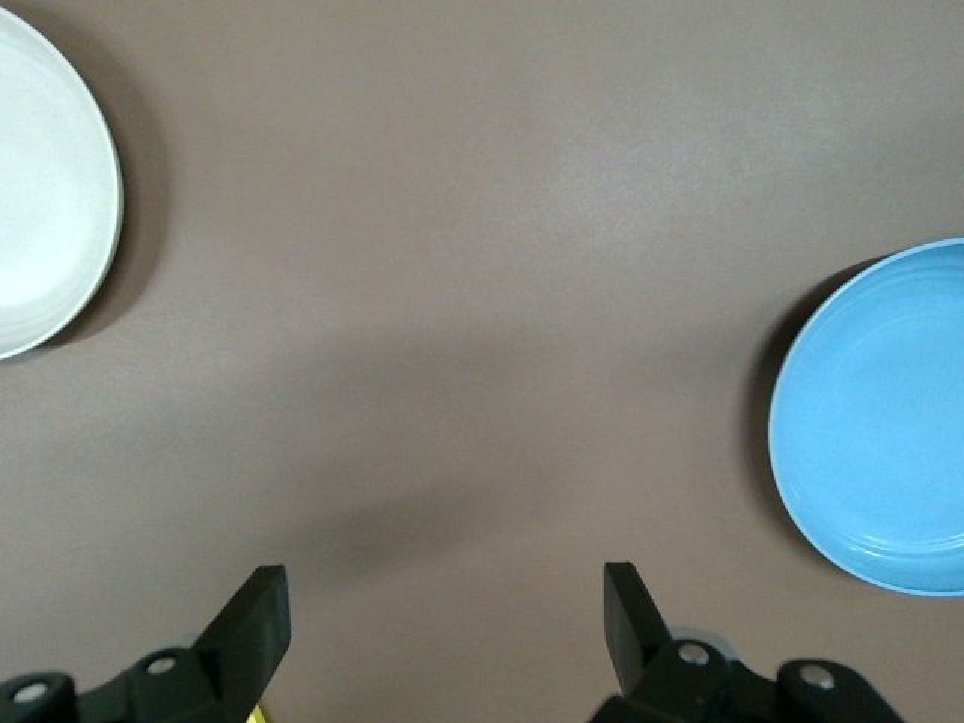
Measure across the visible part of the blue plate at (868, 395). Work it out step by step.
Actual span: about 17.5 cm
Edge pixels: (866, 268), (866, 580)
Apparent span = 580 - 268 = 312 px
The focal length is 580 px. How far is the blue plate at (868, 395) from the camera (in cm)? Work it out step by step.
Depth = focal length * actual span / apparent span = 580 * 17.5 / 312 = 32.5 cm
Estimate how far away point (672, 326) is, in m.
0.334
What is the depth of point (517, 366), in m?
0.341
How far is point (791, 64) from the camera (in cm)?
31.3
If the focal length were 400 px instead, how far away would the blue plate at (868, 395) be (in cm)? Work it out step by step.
Depth = focal length * actual span / apparent span = 400 * 17.5 / 312 = 22.4 cm
